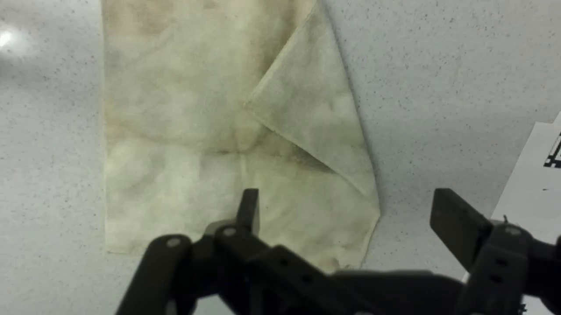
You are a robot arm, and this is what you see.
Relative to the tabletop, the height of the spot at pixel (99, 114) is 0 mm.
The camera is 293 mm above the tabletop.
